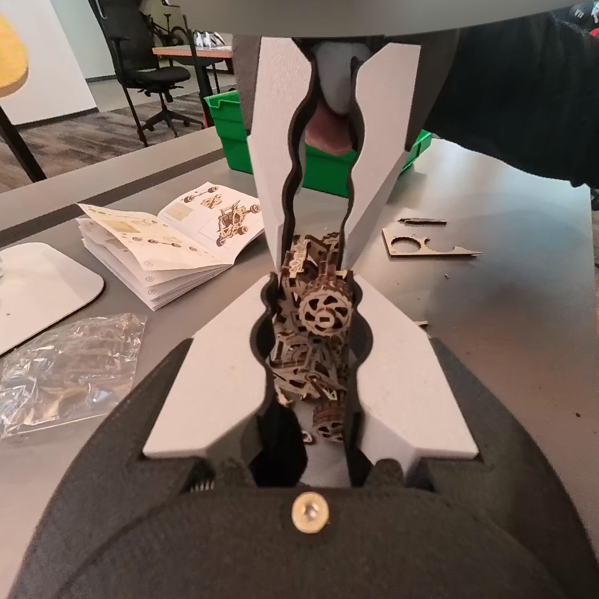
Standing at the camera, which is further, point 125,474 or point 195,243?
point 195,243

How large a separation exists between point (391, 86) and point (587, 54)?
20.2cm

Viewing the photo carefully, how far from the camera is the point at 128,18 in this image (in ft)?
8.98

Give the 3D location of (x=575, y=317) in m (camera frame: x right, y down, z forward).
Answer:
(0.231, 0.015, 0.235)

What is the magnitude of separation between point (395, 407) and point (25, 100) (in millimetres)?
4979

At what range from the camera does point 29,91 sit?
3.42 m

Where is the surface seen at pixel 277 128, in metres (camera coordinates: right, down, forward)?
(-0.009, -0.077, 0.136)

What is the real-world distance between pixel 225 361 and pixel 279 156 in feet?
0.32

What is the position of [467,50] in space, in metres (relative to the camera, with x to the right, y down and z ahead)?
(0.115, -0.169, 0.200)

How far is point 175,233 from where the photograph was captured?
34.2cm

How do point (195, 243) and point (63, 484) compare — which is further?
point (195, 243)

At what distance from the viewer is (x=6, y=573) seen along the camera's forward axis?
14.2cm

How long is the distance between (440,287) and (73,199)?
0.52m

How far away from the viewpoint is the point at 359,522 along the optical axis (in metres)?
0.05

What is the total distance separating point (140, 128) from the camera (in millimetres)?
2786

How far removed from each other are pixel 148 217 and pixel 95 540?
387mm

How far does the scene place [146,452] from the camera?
6.3 centimetres

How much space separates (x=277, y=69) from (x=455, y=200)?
35.3 cm

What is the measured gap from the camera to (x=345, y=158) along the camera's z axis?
1.235 feet

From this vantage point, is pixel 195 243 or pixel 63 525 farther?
pixel 195 243

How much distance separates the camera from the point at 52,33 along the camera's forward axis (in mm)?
3454
